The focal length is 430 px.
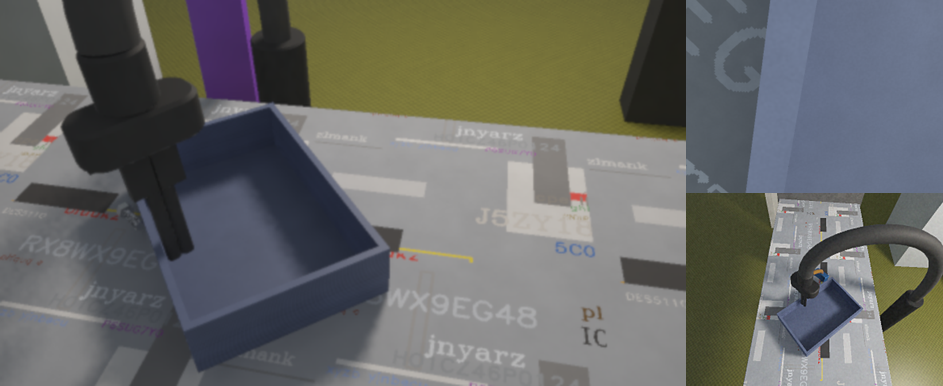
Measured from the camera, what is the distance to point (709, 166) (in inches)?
5.97

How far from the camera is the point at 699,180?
15.4 centimetres

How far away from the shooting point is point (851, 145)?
14.6cm

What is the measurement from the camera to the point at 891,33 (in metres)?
0.129

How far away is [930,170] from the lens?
15.2 cm

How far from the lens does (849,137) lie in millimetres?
145

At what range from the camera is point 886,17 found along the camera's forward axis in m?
0.126
